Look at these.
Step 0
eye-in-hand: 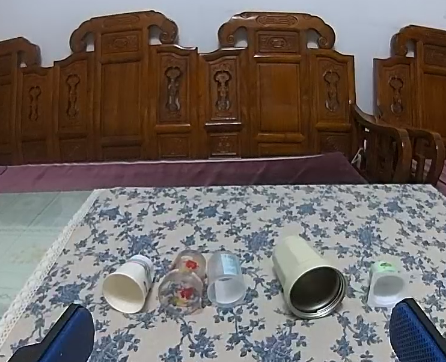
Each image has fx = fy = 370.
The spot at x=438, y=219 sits 78.8cm from the camera.
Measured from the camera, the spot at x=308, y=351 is 45.0cm away.
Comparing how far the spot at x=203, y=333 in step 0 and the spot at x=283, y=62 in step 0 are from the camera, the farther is the spot at x=283, y=62 in step 0.
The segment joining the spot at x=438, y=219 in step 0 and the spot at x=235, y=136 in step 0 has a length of 100.2cm.
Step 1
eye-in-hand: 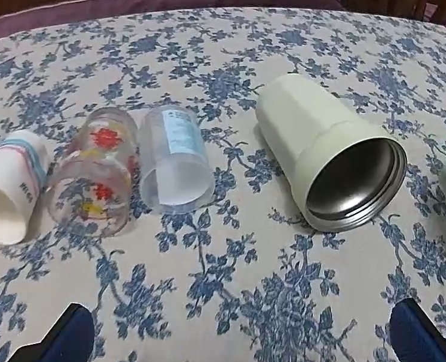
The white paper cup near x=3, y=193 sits 24.6cm from the camera.
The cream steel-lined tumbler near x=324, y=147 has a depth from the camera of 24.3cm.
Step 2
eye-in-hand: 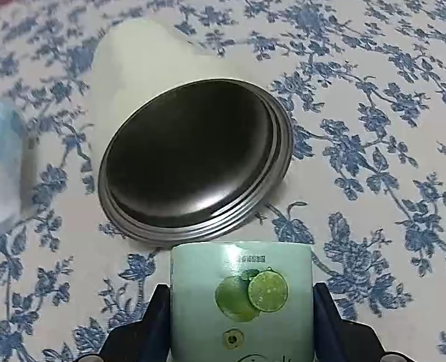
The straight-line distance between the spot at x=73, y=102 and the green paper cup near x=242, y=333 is 25.0cm.
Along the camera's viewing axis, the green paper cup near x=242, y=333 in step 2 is 9.6cm out.
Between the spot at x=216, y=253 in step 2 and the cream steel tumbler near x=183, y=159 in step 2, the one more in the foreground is the spot at x=216, y=253 in step 2.
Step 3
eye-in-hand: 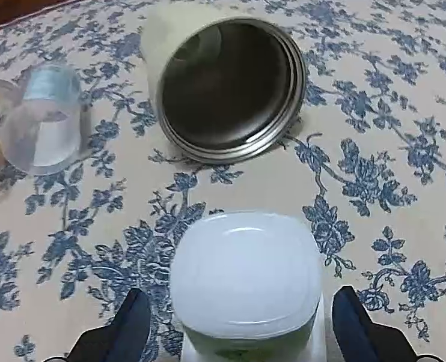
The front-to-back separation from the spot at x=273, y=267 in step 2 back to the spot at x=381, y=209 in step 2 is 9.8cm.
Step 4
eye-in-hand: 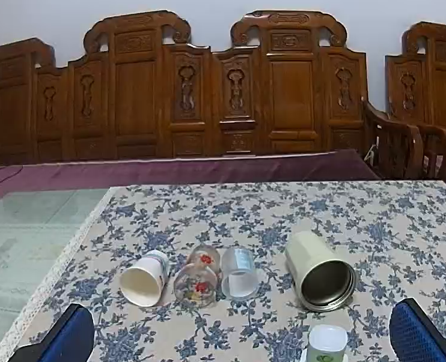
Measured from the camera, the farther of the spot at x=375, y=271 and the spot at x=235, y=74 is the spot at x=235, y=74.
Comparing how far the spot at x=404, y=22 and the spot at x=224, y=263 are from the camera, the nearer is the spot at x=224, y=263.
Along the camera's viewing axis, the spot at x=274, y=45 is 157.7cm out.
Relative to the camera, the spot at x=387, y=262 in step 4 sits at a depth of 63.3cm.
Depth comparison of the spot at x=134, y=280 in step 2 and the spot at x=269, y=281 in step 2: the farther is the spot at x=134, y=280 in step 2.
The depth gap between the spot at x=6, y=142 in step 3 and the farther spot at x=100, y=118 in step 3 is 6.5cm.
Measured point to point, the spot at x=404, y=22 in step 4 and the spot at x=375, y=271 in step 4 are 142.3cm apart.
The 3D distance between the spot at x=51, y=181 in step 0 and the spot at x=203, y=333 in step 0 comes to 115.9cm.
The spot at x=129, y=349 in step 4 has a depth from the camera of 47.2cm.
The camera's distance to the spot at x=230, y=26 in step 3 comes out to 19.5cm.
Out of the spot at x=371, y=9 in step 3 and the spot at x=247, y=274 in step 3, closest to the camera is the spot at x=247, y=274 in step 3.
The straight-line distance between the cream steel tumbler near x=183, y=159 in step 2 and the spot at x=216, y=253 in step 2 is 10.1cm.
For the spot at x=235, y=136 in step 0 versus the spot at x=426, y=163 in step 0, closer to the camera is the spot at x=426, y=163 in step 0.
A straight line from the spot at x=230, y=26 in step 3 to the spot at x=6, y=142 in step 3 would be 16.8cm long.
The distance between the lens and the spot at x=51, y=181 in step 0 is 140.9cm.
